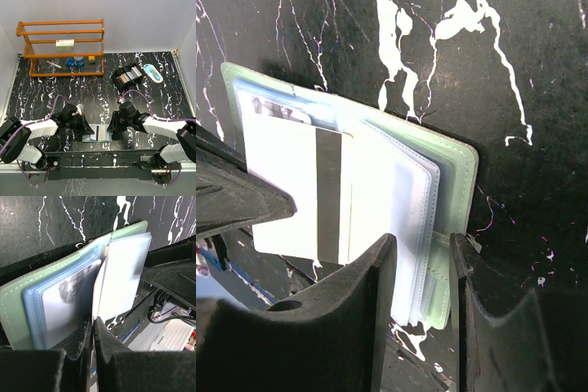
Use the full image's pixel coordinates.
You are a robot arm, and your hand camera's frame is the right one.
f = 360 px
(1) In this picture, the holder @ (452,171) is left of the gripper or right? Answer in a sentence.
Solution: The lateral correction needed for the holder @ (452,171) is to the right.
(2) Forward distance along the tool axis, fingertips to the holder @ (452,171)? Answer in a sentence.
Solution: For the fingertips to be even with the holder @ (452,171), the arm must advance 0.016 meters.
